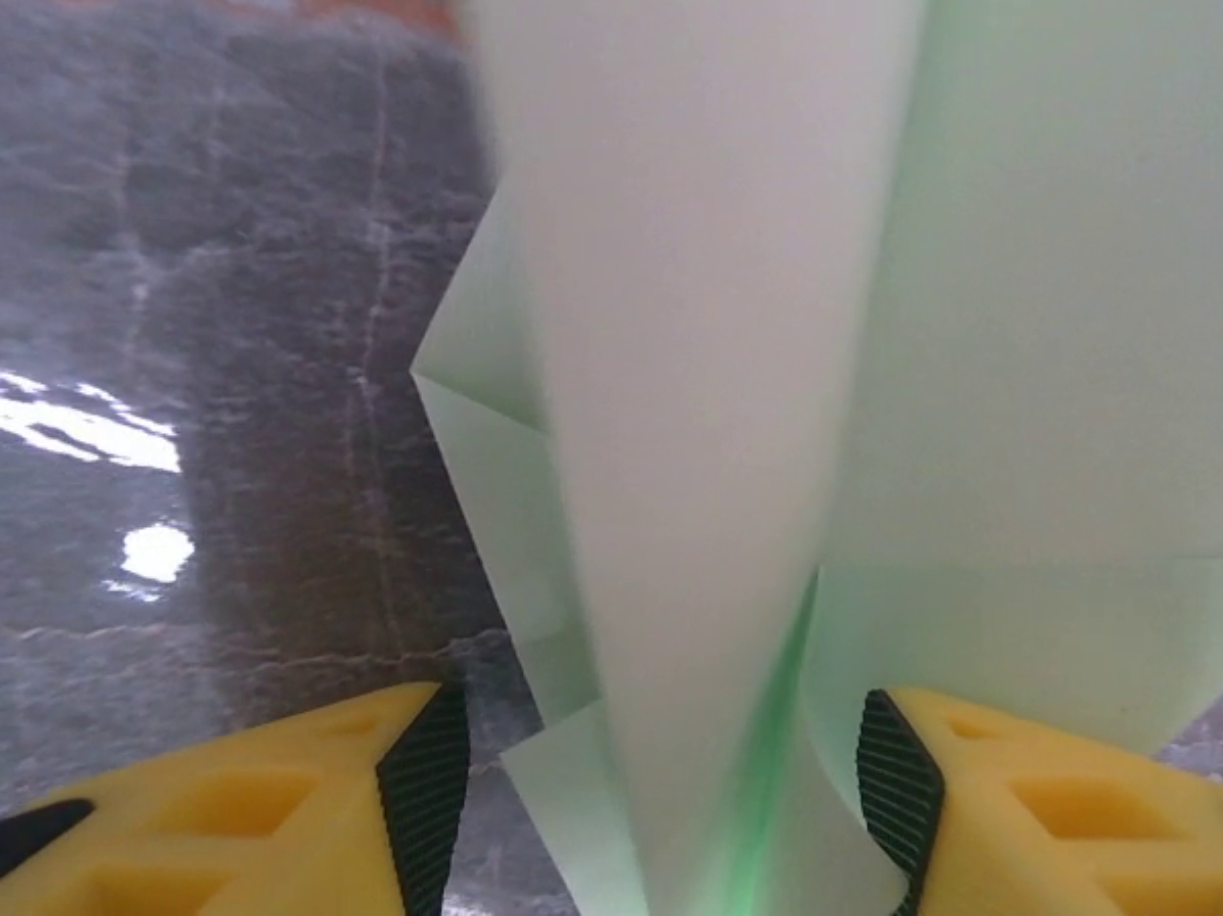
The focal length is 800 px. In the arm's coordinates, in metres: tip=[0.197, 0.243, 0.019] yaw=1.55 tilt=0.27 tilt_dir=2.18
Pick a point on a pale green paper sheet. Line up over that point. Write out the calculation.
Pale green paper sheet: pixel (1066, 536)
Going straight down, the gripper lands at: (655, 690)
Gap right in the picture ~ 0.057 m
Gap up in the picture ~ 0.015 m
Picture right, in the arm's axes = (cos(yaw), sin(yaw)) = (cos(1.55), sin(1.55)) = (0.021, 1.000)
Picture up, in the arm's axes = (-sin(yaw), cos(yaw)) = (-1.000, 0.021)
Move = gap right * picture right + gap up * picture up = 0.057 * (0.021, 1.000) + 0.015 * (-1.000, 0.021) = (-0.014, 0.057) m
Goal = tip + move = (0.197, 0.243) + (-0.014, 0.057) = (0.183, 0.300) m
Distance to move = sqrt((-0.014)**2 + 0.057**2) = 0.059 m
Lined up to begin with (within 0.02 m)? 0.059 >= 0.02, so no
